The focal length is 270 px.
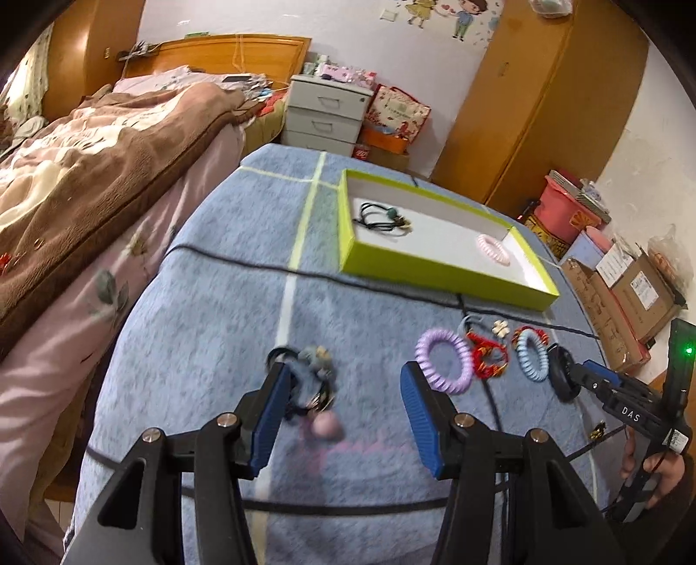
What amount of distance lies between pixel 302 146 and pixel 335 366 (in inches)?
53.14

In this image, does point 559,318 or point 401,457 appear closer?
point 401,457

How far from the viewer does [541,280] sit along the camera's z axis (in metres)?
0.288

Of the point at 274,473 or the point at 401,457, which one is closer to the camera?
the point at 274,473

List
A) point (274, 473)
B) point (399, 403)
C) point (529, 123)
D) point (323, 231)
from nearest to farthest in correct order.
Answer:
1. point (274, 473)
2. point (399, 403)
3. point (323, 231)
4. point (529, 123)

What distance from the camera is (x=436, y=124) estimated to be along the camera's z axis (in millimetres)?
1438

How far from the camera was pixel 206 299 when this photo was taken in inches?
6.34

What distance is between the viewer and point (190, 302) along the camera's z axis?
6.10 inches

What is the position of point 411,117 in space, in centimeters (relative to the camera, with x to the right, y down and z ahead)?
(40.6, -109.4, 129.9)

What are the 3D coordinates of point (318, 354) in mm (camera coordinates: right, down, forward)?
(-15, 33, 155)

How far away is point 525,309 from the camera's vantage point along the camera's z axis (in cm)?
26.7

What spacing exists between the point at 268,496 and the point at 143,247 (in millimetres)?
437

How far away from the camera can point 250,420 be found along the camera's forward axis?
7.6 centimetres

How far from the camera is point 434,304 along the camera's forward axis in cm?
22.5

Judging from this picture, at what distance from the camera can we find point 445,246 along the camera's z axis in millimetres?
293

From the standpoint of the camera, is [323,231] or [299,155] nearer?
[323,231]

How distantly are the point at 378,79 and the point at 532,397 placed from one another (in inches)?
71.00

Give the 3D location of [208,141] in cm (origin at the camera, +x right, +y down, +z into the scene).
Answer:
(-32.6, -38.2, 50.4)

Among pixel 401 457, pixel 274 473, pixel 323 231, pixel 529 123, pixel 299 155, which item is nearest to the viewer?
pixel 274 473

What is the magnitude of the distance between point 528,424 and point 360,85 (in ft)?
5.397

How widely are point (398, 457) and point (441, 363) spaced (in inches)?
3.19

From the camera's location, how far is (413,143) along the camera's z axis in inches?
61.58

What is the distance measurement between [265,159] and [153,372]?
311 mm
